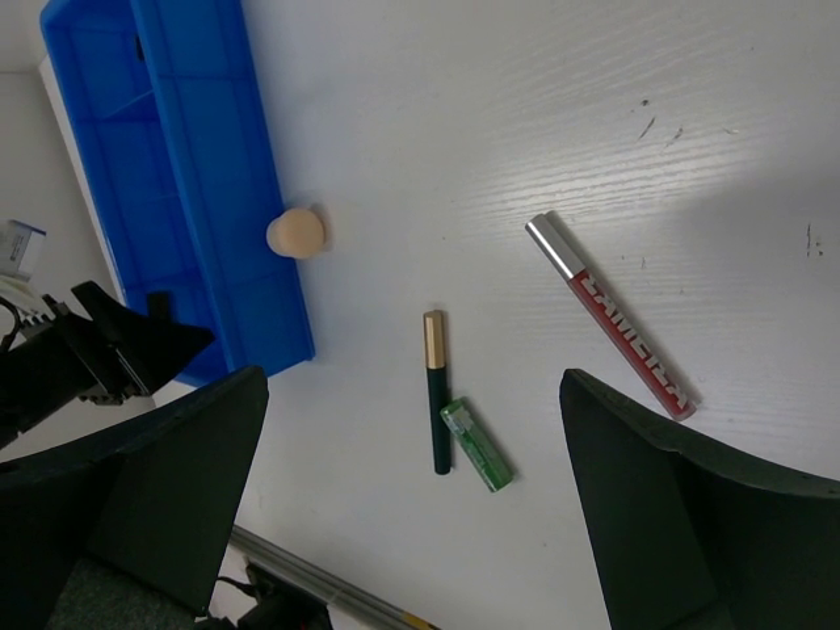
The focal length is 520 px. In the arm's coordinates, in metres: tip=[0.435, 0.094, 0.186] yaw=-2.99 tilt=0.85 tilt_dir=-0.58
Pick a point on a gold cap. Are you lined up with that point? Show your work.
Gold cap: at (433, 320)
Going straight down, the gripper lands at: (631, 265)
Error right in the picture: about -0.127 m
Error up in the picture: about -0.059 m
Picture right, in the arm's axes = (cos(yaw), sin(yaw)) = (cos(-2.99), sin(-2.99)) = (-0.989, -0.151)
Picture up, in the arm's axes = (-sin(yaw), cos(yaw)) = (0.151, -0.989)
Move = error right * picture right + error up * picture up = -0.127 * (-0.989, -0.151) + (-0.059) * (0.151, -0.989) = (0.117, 0.078) m
Goal = tip + move = (0.435, 0.094) + (0.117, 0.078) = (0.552, 0.172) m
Length of the move = sqrt(0.117^2 + 0.078^2) = 0.141 m
Lined up (within 0.02 m)? 0.141 >= 0.02, so no
